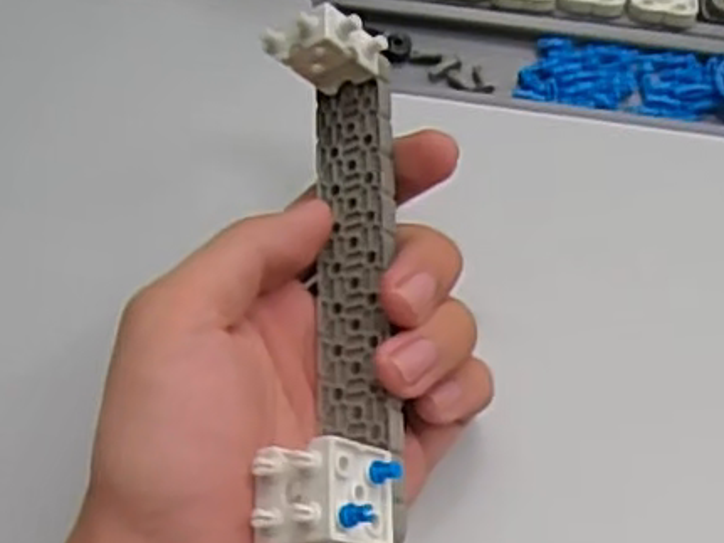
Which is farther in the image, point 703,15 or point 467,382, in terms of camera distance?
point 703,15

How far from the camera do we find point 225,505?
0.25 meters

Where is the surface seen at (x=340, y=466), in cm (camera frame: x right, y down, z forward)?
(-0.5, 4.8, 25.4)

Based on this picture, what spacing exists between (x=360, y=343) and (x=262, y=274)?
3.3cm

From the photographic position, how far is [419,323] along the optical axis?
0.909 ft

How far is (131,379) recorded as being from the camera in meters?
0.25

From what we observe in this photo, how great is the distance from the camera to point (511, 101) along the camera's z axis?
1.251ft

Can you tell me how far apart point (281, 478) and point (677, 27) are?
0.24 m

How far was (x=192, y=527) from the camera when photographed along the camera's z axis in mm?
240

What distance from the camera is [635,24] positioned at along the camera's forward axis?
40.0 centimetres

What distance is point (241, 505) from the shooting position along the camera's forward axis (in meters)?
0.25

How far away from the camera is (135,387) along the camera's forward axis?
0.811 feet

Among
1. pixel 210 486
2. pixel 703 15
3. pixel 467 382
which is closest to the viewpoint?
pixel 210 486

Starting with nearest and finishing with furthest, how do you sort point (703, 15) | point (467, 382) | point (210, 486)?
point (210, 486) < point (467, 382) < point (703, 15)

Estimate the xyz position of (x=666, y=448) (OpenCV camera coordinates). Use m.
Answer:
(0.099, 0.058, 0.341)

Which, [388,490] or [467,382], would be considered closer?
[388,490]

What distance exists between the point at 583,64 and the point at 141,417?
0.23 m

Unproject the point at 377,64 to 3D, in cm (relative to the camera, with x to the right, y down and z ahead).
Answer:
(0.4, -6.1, 31.3)

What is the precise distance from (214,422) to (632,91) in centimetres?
21.8

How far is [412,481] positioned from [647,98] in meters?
0.17

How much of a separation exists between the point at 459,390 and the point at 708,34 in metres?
0.19

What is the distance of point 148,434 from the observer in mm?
241
